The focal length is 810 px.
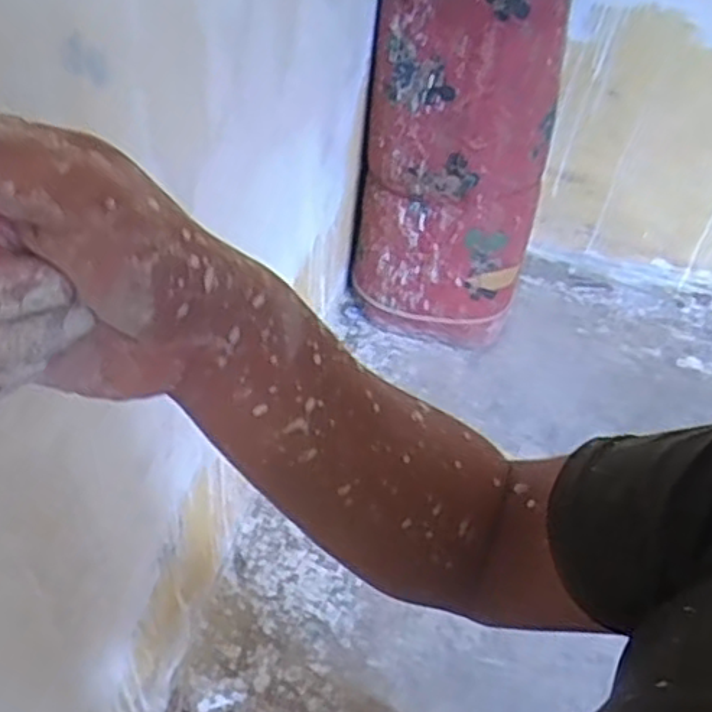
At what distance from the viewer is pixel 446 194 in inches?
66.63

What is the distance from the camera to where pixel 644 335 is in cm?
207.9

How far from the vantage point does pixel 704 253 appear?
2.112 meters

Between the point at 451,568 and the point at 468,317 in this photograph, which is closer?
the point at 451,568

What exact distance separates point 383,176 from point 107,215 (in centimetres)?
151.8

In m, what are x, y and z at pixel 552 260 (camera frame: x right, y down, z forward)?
(0.522, -0.254, 2.182)

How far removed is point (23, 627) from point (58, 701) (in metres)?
0.203

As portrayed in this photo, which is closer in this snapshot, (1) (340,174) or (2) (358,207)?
(1) (340,174)

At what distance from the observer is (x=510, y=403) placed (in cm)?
186.5

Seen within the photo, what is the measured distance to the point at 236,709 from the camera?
52.76 inches

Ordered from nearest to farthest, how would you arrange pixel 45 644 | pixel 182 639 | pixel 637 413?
1. pixel 45 644
2. pixel 182 639
3. pixel 637 413

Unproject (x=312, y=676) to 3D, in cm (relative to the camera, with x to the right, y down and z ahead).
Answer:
(-7.5, 55.5, 142.2)

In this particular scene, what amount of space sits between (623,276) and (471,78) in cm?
86.8

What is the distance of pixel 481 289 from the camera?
6.068 feet

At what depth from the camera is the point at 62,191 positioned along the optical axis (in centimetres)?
21.2

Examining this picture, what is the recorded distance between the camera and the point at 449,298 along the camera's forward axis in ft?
6.067

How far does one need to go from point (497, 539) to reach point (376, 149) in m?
1.381

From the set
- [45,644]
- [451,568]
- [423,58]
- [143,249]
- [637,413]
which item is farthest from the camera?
[637,413]

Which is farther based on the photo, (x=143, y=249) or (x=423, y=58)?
(x=423, y=58)

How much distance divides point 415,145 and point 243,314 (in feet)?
4.645

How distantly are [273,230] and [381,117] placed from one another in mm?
361

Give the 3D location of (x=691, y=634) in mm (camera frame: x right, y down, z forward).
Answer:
(108, 89, 269)

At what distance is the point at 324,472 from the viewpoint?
0.325 meters
